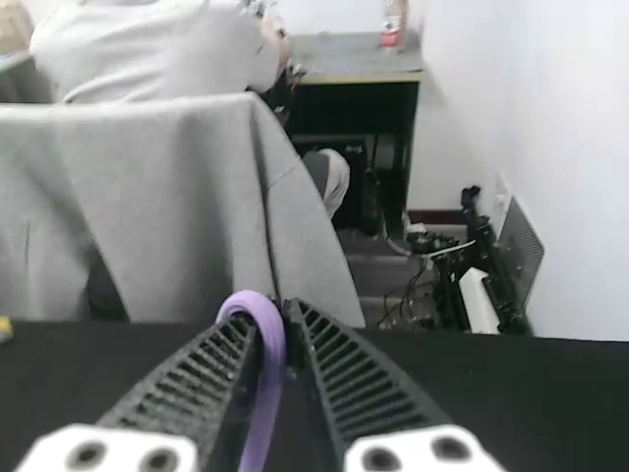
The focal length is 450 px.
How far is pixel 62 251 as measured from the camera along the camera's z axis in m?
0.680

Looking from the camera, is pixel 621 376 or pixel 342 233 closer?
pixel 621 376

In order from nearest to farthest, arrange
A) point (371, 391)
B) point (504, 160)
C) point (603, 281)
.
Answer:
1. point (371, 391)
2. point (603, 281)
3. point (504, 160)

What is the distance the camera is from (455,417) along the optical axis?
1.440ft

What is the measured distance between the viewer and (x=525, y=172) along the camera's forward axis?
4.296 feet

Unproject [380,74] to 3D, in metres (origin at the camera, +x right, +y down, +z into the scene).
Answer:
(0.231, -0.498, 1.410)

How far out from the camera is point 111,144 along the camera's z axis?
0.575m

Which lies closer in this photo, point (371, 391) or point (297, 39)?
point (371, 391)

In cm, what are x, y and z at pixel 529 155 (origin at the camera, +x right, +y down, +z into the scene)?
(63.3, -21.7, 127.7)

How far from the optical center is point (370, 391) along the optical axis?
3.66 inches

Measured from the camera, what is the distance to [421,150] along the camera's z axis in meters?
1.721

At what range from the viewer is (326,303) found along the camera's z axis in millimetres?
711

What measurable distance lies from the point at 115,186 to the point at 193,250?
14.4 cm

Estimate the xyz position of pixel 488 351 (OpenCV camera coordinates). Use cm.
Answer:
(20.2, 13.4, 49.8)

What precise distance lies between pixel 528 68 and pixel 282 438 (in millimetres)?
1271

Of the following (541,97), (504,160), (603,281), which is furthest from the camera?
(504,160)

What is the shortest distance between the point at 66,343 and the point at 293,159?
377 millimetres

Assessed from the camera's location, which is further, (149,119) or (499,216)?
(499,216)

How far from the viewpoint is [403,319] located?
1556 mm

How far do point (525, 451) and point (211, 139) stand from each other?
49.6cm

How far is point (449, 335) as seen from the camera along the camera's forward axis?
0.520 meters

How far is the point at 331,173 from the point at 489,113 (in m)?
0.810

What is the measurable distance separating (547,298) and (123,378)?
104.5 centimetres
